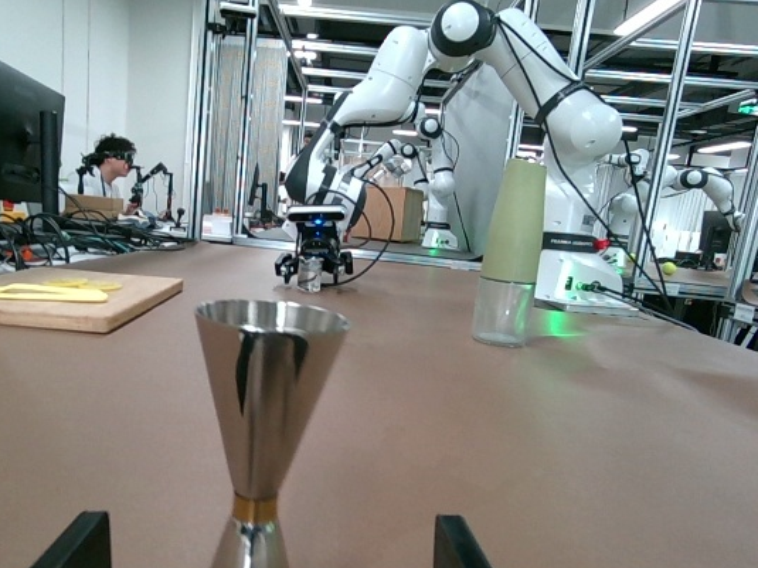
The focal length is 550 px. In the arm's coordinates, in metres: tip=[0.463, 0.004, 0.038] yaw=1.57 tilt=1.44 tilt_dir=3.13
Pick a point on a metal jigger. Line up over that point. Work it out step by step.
Metal jigger: at (268, 350)
Going straight down, the gripper lands at: (274, 525)
Error right in the picture ≈ -0.005 m
Error up in the picture ≈ -0.011 m (measured parallel to the ground, though from here the point appears above the landing spot)
Picture right, in the arm's axes = (cos(yaw), sin(yaw)) = (cos(1.57), sin(1.57)) = (0.001, 1.000)
Picture up, in the arm's axes = (-sin(yaw), cos(yaw)) = (-1.000, 0.001)
Move = error right × picture right + error up × picture up = -0.005 × (0.001, 1.000) + (-0.011) × (-1.000, 0.001) = (0.011, -0.005) m
Goal = tip + move = (0.463, 0.004) + (0.011, -0.005) = (0.474, -0.001) m
Distance to move = √(0.011² + (-0.005)²) = 0.012 m
Lined up before moving (within 0.02 m)? 0.012 < 0.02, so yes
